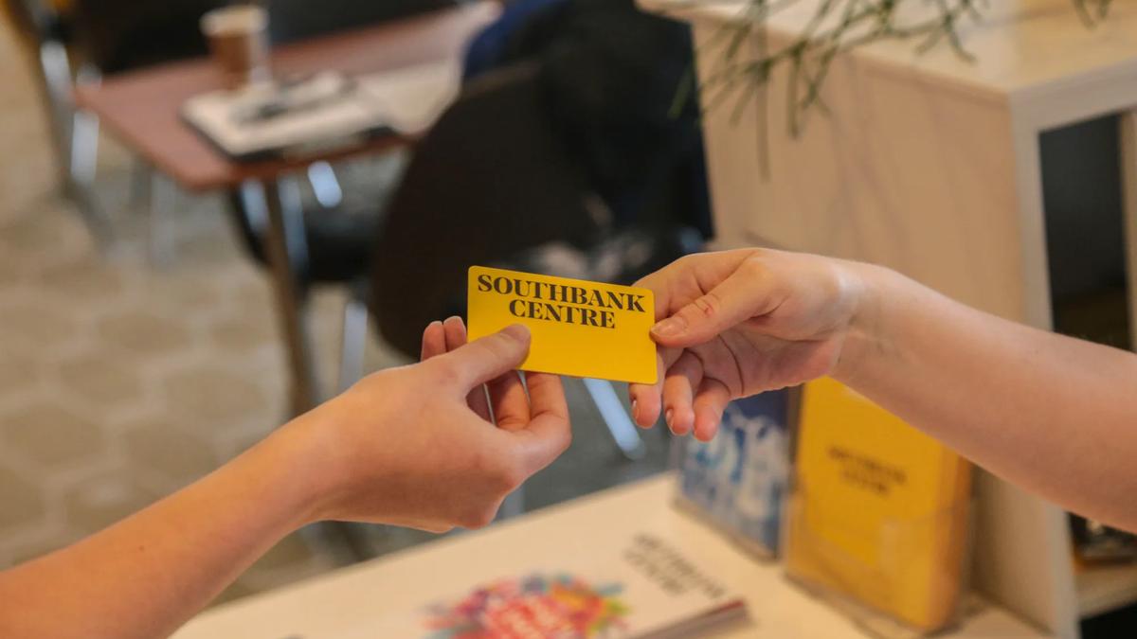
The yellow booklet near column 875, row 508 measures 0.113 m across.
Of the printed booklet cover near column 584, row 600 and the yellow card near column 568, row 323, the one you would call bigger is the printed booklet cover.
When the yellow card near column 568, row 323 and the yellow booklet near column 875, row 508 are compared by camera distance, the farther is the yellow booklet.
